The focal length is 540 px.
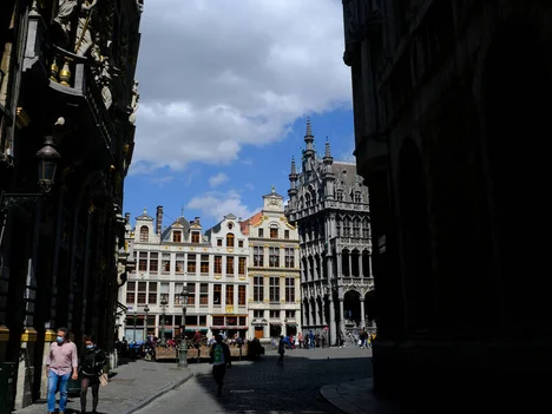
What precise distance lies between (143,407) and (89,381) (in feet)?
9.16

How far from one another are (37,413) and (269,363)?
22578mm

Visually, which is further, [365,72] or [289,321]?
[289,321]

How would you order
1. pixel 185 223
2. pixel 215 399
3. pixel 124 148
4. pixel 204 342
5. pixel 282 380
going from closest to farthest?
pixel 215 399 → pixel 282 380 → pixel 124 148 → pixel 204 342 → pixel 185 223

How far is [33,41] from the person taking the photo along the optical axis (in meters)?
12.0

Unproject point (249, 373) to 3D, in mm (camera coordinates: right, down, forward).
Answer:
(-1236, 7756, 25295)

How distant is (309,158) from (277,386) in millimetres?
61537

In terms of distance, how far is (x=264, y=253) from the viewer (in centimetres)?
7082

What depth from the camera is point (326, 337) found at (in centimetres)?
6746

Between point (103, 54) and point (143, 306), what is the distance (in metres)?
47.2

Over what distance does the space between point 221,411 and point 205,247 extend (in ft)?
175

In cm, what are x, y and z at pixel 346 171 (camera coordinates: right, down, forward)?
(995, -501, 7753)

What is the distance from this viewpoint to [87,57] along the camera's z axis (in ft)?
49.2

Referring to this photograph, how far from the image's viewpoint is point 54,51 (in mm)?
13686

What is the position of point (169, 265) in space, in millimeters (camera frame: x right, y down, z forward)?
(-12583, 6963, 63878)

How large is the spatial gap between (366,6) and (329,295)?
5394cm

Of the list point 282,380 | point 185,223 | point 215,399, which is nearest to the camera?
point 215,399

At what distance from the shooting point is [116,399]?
14.4 meters

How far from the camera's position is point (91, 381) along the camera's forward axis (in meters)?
11.0

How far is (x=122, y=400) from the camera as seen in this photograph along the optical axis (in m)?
14.2

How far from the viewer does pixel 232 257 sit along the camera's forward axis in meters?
66.7

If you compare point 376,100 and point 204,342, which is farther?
point 204,342

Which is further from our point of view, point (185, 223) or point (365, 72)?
point (185, 223)
